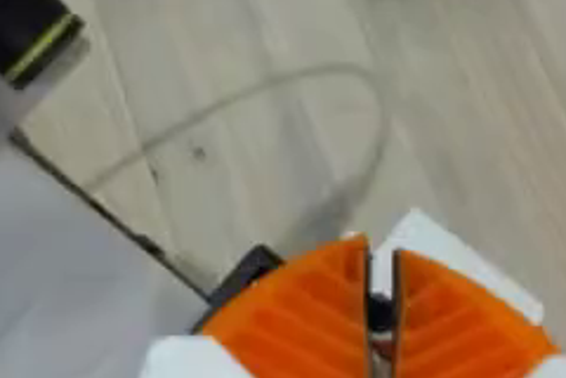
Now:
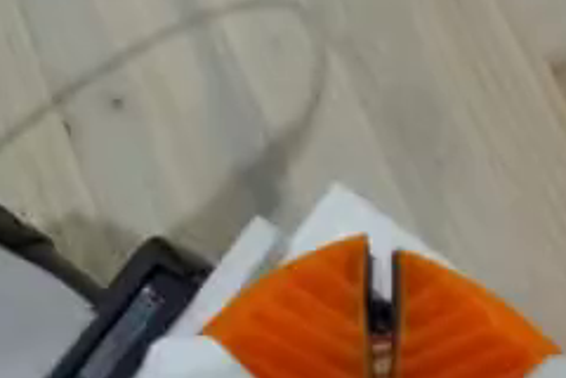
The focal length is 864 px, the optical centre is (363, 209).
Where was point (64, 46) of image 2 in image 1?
[155, 102]
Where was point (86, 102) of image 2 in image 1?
[171, 152]
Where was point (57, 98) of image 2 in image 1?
[146, 147]
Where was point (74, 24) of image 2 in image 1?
[164, 83]
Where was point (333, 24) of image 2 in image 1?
[397, 89]
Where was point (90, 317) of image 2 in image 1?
[205, 310]
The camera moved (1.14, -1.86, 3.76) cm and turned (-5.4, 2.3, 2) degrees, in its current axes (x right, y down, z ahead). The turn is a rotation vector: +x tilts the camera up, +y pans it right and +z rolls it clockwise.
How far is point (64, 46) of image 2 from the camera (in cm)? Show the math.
Match in image 1: (155, 102)
Lens distortion: small
Corrected for the turn = (155, 102) rotated by (5.4, -2.3, -2) degrees = (109, 25)
Disparity in x = 109 - 64 = 45 px
Pixels from centre = 109 - 363 = -254 px
Depth = (focal length * move right - pixels from centre * move ahead) / disparity = (864 * 1.14 - (-254) * 3.76) / 45 = (984.96 - (-955.04)) / 45 = 1940 / 45 = 43.1 cm
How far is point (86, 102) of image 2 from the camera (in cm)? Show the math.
Match in image 1: (171, 152)
Lens distortion: small
Corrected for the turn = (171, 152) rotated by (5.4, -2.3, -2) degrees = (129, 76)
Disparity in x = 129 - 86 = 43 px
Pixels from centre = 129 - 363 = -234 px
Depth = (focal length * move right - pixels from centre * move ahead) / disparity = (864 * 1.14 - (-234) * 3.76) / 43 = (984.96 - (-879.84)) / 43 = 1864.8 / 43 = 43.4 cm
